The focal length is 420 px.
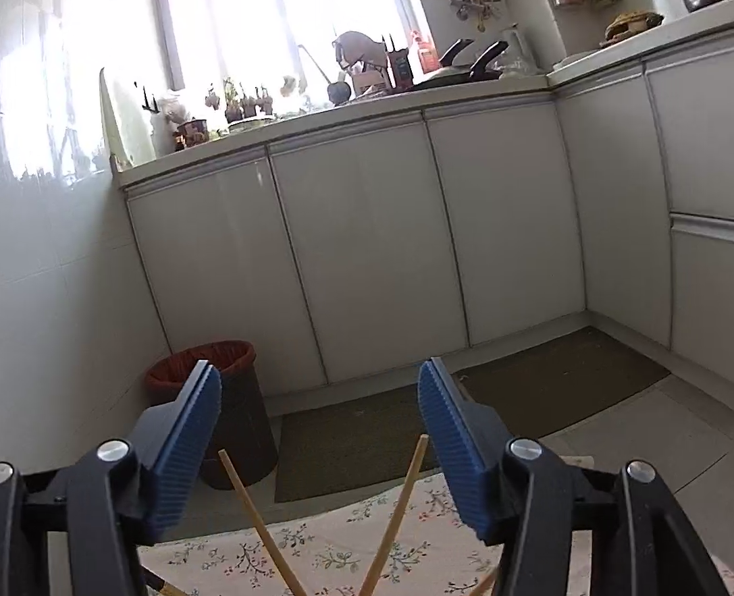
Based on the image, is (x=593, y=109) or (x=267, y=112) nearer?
(x=593, y=109)

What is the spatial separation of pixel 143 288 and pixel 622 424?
1.194 m

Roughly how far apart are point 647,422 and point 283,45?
5.825 feet

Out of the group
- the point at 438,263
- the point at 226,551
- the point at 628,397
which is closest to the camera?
the point at 226,551

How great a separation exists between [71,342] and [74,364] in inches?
1.63

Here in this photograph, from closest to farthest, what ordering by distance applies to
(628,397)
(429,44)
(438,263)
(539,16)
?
(628,397)
(438,263)
(539,16)
(429,44)

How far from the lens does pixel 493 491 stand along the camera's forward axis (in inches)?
2.87

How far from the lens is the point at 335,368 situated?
111.9cm

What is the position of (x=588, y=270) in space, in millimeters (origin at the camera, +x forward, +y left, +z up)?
(1105, -656, 69)

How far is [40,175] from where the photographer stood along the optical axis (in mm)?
574

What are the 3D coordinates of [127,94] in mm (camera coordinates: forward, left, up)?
(979, 704, 602)

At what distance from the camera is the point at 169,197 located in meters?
0.944

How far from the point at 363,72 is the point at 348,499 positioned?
1388mm

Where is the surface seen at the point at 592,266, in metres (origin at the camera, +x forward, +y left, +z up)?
(1.083, -0.659, 0.077)

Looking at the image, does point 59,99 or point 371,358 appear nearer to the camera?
point 59,99

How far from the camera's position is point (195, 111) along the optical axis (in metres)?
1.400

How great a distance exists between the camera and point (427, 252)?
105.9 centimetres

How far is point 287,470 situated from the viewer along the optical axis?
91.2cm

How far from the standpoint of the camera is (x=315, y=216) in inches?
39.43

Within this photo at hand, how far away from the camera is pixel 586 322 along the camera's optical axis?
119.2cm

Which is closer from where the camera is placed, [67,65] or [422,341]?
[67,65]

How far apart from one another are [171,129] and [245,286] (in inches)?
32.54

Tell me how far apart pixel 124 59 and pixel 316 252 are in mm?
903
